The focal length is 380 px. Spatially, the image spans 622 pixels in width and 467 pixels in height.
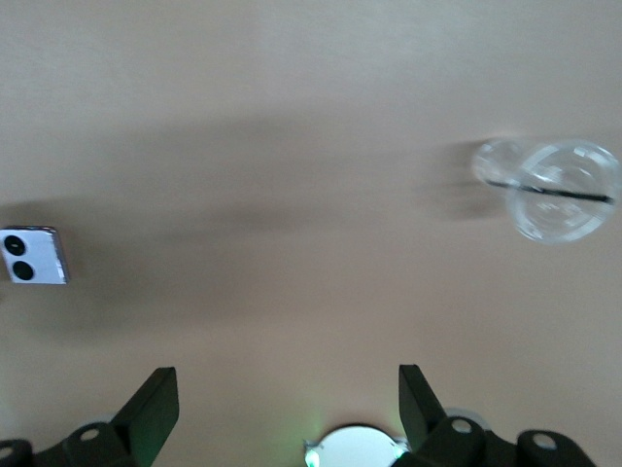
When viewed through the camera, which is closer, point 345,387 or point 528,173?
point 528,173

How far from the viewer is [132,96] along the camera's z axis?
1.480 ft

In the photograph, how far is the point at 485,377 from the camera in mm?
605

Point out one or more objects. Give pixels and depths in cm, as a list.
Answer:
- phone [34, 256]: 52.3 cm

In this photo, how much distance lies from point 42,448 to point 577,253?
972mm

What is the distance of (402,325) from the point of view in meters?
0.570

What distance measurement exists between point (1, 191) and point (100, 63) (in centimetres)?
23.2

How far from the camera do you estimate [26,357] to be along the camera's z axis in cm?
61.8

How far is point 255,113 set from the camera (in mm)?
455

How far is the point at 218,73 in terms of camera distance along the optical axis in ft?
1.438

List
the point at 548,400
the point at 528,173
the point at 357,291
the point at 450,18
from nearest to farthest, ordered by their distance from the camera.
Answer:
the point at 528,173 → the point at 450,18 → the point at 357,291 → the point at 548,400

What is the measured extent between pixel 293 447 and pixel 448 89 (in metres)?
0.638

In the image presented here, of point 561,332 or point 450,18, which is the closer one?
point 450,18

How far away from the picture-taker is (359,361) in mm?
600

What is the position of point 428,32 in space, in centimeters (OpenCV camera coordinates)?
(12.8, -22.5, 41.5)

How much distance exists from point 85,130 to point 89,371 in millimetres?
402

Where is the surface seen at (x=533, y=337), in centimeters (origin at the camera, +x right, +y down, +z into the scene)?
(33.7, 15.6, 57.2)

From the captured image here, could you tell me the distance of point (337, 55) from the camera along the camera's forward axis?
42.7 centimetres
